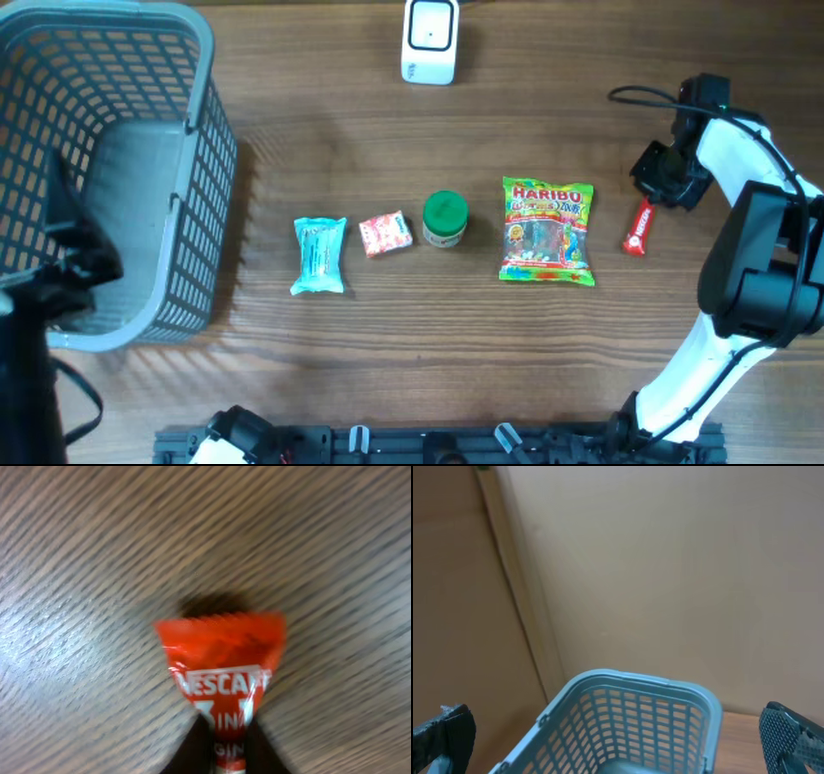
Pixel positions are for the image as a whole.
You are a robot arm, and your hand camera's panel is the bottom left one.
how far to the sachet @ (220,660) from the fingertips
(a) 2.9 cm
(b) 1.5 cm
a
